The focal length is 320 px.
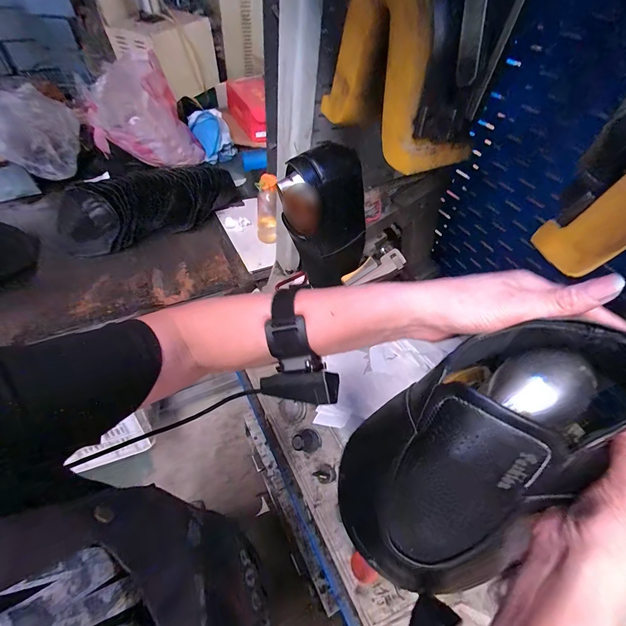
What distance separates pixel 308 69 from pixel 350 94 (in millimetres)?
102

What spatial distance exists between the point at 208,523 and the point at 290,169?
432 millimetres

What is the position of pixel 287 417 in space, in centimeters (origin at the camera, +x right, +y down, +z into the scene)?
(-4.9, 19.6, 60.6)

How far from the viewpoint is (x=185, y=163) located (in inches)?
38.76

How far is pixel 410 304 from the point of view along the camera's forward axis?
0.247 m

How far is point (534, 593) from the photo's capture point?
200 millimetres

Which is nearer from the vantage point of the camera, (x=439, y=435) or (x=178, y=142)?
(x=439, y=435)

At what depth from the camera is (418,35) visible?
0.323 meters

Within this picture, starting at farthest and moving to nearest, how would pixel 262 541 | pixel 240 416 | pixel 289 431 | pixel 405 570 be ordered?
1. pixel 240 416
2. pixel 262 541
3. pixel 289 431
4. pixel 405 570

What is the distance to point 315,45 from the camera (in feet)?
1.480

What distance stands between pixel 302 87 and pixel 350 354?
453mm

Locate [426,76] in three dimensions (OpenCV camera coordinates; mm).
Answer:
(118, -246, 336)

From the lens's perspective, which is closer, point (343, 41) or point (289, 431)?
point (343, 41)

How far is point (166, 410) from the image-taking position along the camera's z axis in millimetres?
1307

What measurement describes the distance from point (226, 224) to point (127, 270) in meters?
0.315

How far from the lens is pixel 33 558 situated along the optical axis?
184 millimetres

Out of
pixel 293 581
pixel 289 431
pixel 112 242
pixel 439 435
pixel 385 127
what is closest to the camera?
pixel 439 435

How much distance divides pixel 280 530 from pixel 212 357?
1.097 m

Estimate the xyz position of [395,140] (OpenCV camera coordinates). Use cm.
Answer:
(9.5, -20.0, 37.4)

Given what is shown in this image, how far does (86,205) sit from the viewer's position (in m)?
0.886

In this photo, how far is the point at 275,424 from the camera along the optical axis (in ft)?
2.009

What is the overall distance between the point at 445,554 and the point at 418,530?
0.079 ft

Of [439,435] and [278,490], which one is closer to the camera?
[439,435]
